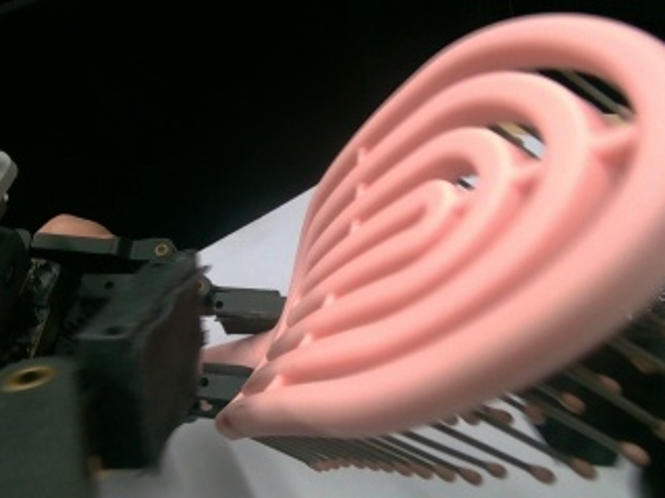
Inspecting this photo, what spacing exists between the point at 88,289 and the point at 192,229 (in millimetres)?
1030

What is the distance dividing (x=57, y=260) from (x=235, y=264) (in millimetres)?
263

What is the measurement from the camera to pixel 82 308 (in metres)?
0.165

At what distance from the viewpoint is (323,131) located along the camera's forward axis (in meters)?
1.233

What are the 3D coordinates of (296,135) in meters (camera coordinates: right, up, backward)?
(-0.099, 0.301, -1.200)

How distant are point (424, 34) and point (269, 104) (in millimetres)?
498

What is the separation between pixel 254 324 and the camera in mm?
159

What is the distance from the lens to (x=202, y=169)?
1110mm

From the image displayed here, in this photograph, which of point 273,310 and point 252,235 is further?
point 252,235

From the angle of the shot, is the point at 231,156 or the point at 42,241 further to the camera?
the point at 231,156

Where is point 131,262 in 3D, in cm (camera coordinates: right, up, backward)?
(-7.8, -0.5, -17.0)

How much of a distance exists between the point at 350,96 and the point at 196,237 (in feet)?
1.848

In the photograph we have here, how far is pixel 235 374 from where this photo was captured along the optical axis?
5.63 inches

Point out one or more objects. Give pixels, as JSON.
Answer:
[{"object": "bristles", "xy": [609, 409]}]

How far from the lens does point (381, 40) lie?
122.1 centimetres

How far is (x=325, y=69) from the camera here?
117.5 centimetres

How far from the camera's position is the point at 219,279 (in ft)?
1.362

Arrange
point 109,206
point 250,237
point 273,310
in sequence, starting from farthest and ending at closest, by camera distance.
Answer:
point 109,206, point 250,237, point 273,310
